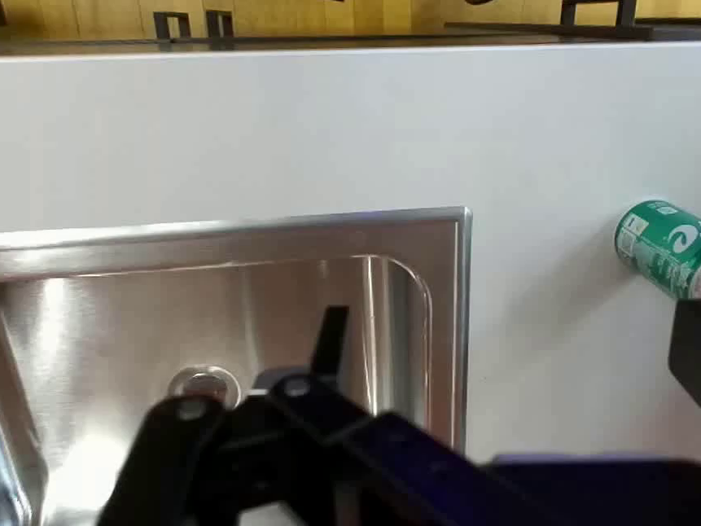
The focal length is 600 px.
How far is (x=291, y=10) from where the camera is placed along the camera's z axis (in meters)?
1.216

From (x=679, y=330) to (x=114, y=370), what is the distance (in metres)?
0.552

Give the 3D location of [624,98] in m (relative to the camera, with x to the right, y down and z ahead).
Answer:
(0.197, -0.118, 0.416)

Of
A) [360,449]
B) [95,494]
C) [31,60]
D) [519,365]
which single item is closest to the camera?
[360,449]

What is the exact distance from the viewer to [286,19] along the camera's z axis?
4.006ft

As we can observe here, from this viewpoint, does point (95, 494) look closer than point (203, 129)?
No

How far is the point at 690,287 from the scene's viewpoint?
0.367m

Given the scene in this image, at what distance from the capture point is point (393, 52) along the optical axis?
15.62 inches

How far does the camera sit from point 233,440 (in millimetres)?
112

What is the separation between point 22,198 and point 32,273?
0.054 metres

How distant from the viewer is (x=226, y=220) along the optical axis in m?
0.433

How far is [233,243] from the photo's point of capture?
43.3cm

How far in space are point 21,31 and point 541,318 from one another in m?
1.166

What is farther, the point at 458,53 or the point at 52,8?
the point at 52,8

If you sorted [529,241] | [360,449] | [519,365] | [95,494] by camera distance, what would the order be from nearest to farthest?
[360,449] < [529,241] < [519,365] < [95,494]

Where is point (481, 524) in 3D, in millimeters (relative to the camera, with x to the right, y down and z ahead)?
(16, 32, 73)

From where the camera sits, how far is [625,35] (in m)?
0.443

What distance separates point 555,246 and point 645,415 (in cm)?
20.0

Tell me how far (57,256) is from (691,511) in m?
0.437

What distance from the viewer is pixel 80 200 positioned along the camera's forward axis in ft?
1.390

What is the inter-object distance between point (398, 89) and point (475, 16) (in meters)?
0.955

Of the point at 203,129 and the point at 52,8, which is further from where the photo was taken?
the point at 52,8

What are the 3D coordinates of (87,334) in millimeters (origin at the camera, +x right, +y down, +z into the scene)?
(-244, 67, 580)
